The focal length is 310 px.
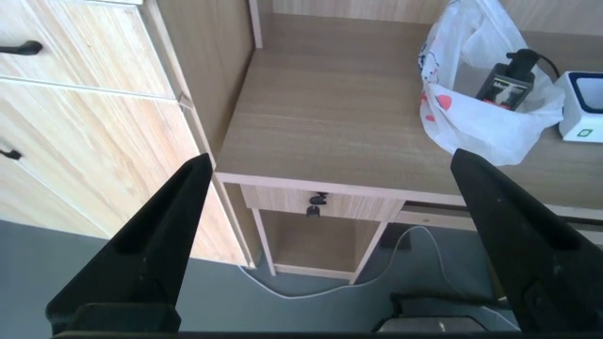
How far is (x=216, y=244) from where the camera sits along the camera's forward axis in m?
0.874

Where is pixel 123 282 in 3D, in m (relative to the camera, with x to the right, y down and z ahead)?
(-0.041, 0.025, 0.074)

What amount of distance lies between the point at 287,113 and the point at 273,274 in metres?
0.664

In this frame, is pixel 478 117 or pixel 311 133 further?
pixel 311 133

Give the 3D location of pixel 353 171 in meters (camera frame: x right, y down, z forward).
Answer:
(0.082, -0.004, 0.478)

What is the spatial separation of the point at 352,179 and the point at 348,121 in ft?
0.386

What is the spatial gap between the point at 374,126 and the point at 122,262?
0.496m

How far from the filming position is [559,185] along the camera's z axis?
1.541 ft

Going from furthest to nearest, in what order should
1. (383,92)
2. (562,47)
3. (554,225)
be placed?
(562,47), (383,92), (554,225)

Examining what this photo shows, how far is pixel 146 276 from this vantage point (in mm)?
79

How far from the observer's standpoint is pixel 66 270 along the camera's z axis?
3.637ft

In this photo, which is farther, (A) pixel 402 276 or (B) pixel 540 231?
(A) pixel 402 276

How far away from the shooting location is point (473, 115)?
1.483ft

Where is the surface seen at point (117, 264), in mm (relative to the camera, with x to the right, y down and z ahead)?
(-45, 22, 77)

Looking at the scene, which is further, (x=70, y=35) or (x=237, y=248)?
(x=237, y=248)

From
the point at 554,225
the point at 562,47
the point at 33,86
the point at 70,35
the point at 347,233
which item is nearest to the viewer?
the point at 554,225

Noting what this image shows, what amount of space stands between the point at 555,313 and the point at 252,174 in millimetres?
420

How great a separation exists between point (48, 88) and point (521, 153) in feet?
2.226

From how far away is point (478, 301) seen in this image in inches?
39.91

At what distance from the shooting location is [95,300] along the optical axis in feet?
0.229

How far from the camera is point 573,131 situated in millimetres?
498

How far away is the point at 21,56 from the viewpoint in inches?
15.60

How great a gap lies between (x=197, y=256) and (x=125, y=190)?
16.16 inches
